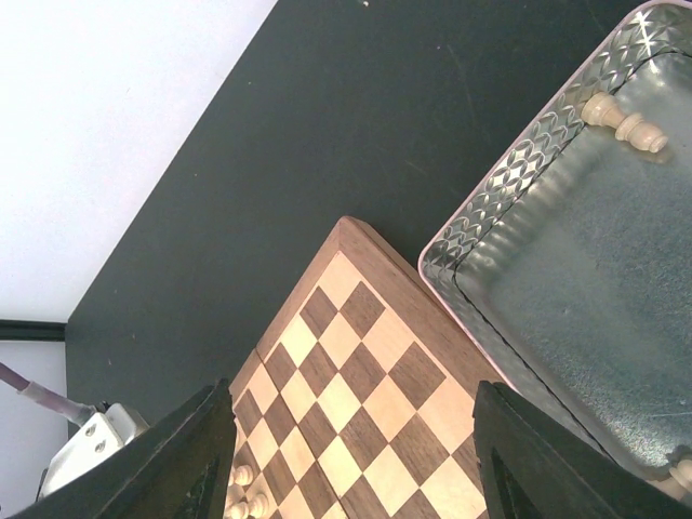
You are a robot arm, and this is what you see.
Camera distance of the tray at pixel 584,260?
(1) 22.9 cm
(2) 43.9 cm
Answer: (1)
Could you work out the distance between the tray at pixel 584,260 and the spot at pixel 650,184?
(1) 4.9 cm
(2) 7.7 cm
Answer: (1)
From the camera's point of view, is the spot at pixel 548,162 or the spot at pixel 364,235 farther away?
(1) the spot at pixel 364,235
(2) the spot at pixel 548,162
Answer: (1)
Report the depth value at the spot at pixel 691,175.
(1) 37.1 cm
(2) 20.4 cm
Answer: (2)
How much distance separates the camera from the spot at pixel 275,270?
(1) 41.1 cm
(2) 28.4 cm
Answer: (1)
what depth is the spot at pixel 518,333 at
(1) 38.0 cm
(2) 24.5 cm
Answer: (2)
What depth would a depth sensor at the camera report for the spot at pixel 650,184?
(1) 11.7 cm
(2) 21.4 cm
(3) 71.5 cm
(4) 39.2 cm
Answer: (2)
